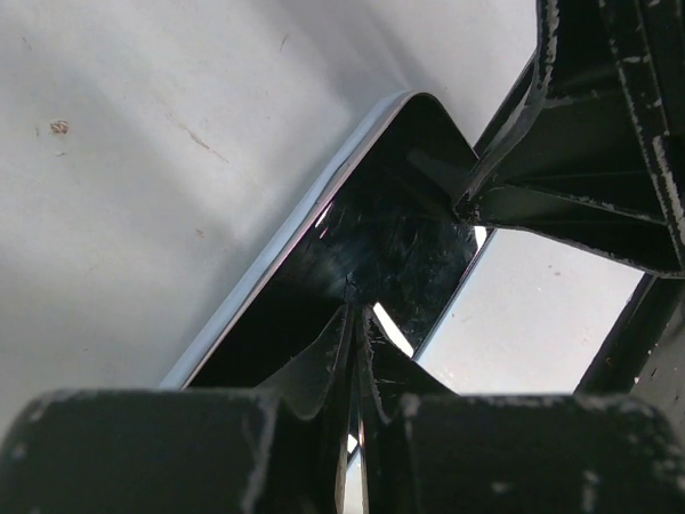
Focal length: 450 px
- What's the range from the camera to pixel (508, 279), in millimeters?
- 210 mm.
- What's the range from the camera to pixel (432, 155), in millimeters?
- 166 mm.
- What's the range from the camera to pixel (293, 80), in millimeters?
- 153 mm.
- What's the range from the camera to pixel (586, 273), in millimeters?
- 238 mm.
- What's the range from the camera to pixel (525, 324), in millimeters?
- 218 mm.
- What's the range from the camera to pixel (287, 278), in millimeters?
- 147 mm.
